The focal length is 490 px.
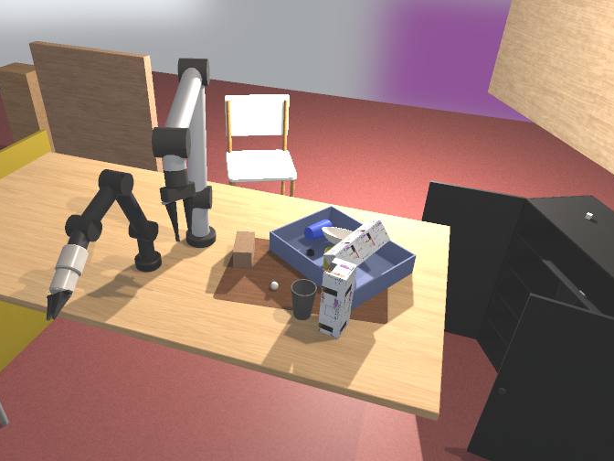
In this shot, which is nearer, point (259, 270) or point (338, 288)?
point (338, 288)

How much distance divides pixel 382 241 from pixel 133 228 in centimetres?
78.0

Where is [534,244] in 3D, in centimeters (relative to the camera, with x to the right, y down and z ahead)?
(99.3, 6.2, 215.7)

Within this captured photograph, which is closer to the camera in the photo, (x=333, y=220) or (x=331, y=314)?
(x=331, y=314)

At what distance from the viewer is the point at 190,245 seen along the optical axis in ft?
5.596

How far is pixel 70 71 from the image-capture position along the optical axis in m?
2.437

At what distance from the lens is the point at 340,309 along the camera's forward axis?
1.323 metres

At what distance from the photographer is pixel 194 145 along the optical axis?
1561mm

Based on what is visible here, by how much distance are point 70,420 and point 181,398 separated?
467mm

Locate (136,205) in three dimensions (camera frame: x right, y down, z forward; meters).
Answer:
(-0.502, -0.074, 1.416)

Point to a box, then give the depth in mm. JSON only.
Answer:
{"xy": [244, 250], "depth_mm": 1601}

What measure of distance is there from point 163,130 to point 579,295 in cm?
162.1

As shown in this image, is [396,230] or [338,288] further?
[396,230]

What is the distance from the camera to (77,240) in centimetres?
126.4

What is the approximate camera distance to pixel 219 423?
209.7 centimetres

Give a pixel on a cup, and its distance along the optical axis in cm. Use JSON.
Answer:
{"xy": [316, 230], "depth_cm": 172.0}

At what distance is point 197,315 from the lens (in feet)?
4.676

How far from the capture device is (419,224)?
6.302 ft

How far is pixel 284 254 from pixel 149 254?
1.460 ft
